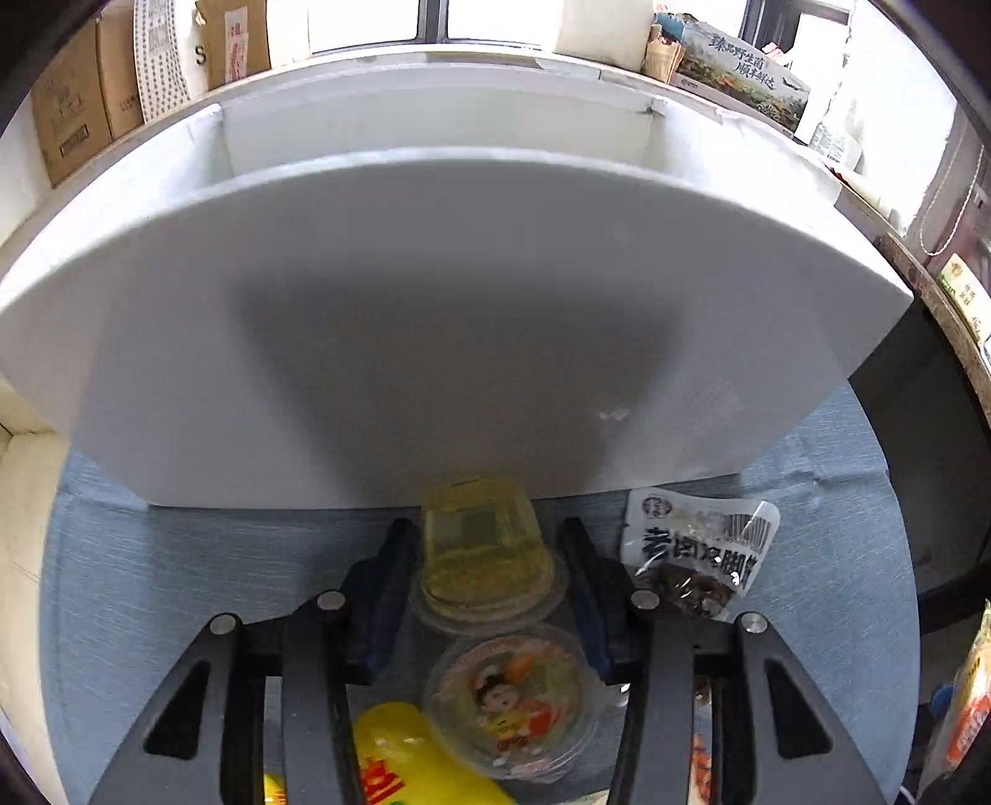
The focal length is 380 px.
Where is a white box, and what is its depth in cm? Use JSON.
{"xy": [433, 322], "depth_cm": 5.8}
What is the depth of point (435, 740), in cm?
7.7
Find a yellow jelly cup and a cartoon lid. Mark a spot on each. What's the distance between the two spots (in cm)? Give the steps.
Yellow jelly cup: at (483, 547), depth ≈ 9.9 cm
Cartoon lid: at (512, 703), depth ≈ 8.0 cm
Difference in the image plane ≈ 4.0 cm
Depth difference = 9.9 − 8.0 = 1.9 cm
Distance = √(difference in the image plane² + depth difference²) = √(4.0² + 1.9²) = 4.4 cm
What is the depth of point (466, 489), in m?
0.10
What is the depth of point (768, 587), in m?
0.12
